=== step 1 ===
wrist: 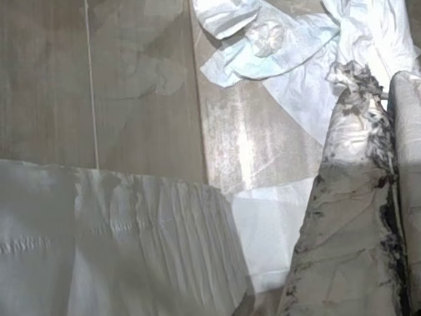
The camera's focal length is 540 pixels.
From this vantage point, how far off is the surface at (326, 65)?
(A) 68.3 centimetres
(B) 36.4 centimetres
(A) 68.3 centimetres
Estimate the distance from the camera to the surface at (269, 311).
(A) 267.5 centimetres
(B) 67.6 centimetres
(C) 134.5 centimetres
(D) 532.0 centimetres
(B) 67.6 centimetres
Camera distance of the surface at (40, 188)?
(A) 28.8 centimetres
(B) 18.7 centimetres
(B) 18.7 centimetres
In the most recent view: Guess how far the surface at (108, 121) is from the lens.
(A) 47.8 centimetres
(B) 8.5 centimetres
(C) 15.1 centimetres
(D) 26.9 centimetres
(A) 47.8 centimetres
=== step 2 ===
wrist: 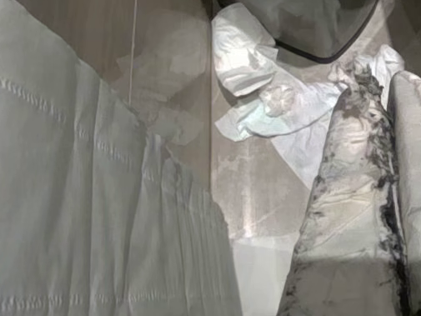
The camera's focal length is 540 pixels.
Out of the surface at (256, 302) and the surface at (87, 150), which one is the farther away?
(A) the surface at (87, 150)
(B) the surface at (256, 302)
(B) the surface at (256, 302)
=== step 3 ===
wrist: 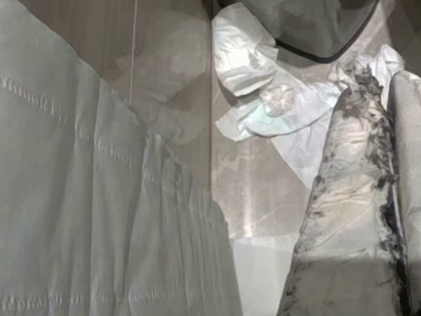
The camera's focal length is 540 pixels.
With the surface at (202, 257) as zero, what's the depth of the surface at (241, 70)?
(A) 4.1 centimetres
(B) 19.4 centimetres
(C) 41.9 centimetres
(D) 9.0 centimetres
(C) 41.9 centimetres
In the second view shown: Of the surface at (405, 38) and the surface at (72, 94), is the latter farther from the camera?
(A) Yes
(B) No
(B) No
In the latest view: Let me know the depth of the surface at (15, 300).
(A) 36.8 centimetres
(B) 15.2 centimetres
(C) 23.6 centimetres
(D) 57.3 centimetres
(B) 15.2 centimetres
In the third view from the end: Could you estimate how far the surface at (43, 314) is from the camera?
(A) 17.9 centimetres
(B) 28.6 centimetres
(A) 17.9 centimetres
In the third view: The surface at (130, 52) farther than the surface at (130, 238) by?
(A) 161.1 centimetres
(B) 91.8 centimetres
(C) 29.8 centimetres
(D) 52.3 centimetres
(C) 29.8 centimetres
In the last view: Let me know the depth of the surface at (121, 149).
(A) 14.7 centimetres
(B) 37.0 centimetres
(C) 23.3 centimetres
(C) 23.3 centimetres
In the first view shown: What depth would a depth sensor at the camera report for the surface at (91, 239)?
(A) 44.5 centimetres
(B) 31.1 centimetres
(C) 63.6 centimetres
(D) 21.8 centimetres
(D) 21.8 centimetres
